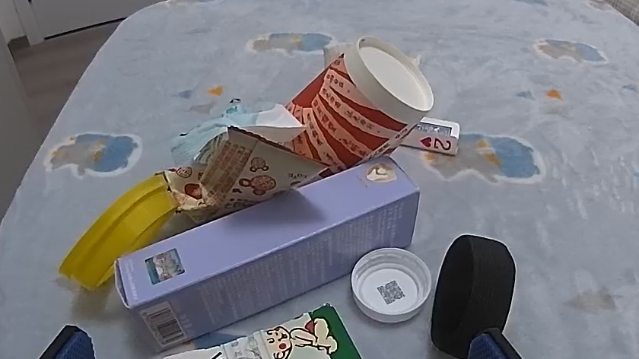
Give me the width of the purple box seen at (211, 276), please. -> 50 mm
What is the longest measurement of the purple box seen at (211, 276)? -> 148 mm
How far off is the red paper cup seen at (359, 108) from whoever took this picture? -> 224 mm
